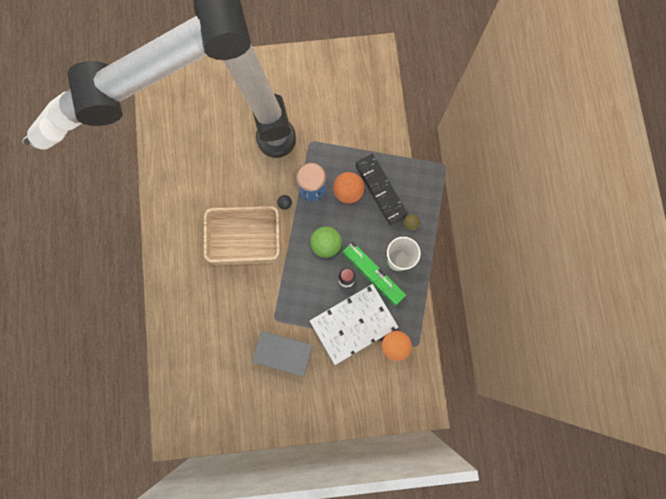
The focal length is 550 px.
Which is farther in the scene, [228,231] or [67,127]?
[228,231]

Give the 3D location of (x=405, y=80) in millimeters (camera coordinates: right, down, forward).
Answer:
(318, -740, 2393)

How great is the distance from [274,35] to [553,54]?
1.526 meters

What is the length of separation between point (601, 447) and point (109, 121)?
208.7cm

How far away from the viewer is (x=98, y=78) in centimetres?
98.8

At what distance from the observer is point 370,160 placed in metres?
1.460

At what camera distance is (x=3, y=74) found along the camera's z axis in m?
2.393

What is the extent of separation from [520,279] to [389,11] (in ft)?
4.892

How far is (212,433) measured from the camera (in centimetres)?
137.5

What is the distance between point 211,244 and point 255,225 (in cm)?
12.8

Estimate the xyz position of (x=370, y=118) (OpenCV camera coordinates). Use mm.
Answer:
(105, -365, 1524)

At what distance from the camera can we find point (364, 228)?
146.8 cm

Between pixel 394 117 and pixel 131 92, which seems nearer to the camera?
pixel 131 92

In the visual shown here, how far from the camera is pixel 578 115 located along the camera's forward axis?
44.15 inches

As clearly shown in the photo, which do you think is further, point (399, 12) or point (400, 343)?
point (399, 12)

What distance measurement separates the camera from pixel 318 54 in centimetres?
155.8

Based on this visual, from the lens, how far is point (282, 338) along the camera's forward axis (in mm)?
1386
